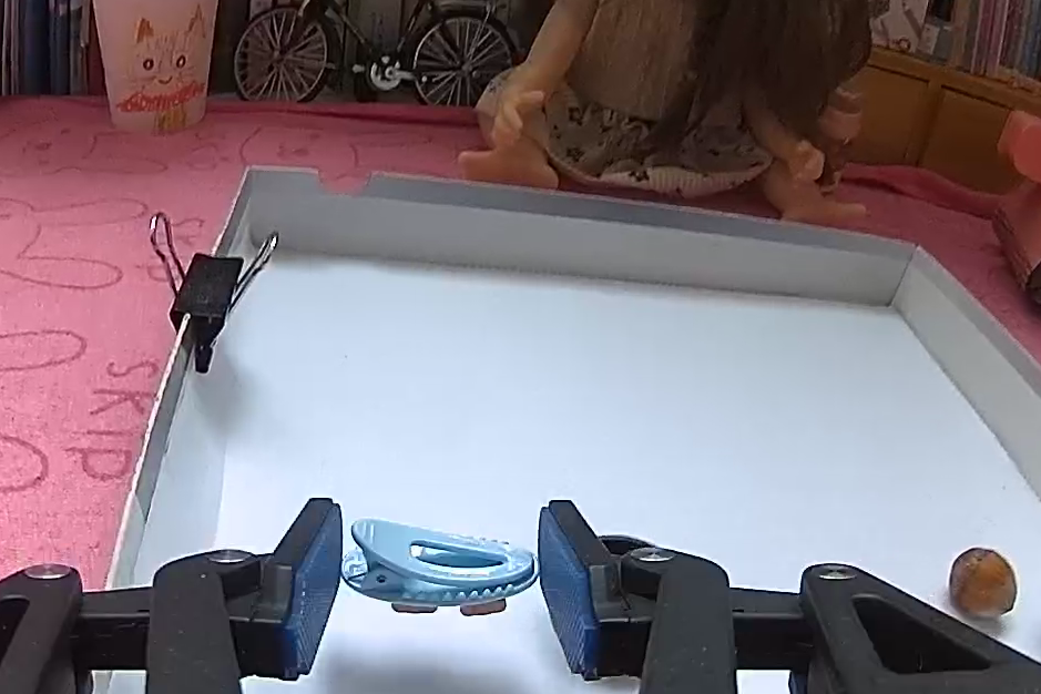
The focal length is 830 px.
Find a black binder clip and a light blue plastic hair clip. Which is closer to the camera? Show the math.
Black binder clip: pixel (208, 293), depth: about 22.7 cm
Light blue plastic hair clip: pixel (438, 567), depth: about 14.9 cm
Compare the depths: 14.9 < 22.7
Closer to the camera: light blue plastic hair clip
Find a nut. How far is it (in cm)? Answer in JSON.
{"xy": [981, 581], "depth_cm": 19.5}
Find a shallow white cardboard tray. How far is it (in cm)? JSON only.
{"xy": [563, 287], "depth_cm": 32.7}
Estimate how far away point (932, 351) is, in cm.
32.4
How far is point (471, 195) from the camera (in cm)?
32.1
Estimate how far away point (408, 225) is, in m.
0.323
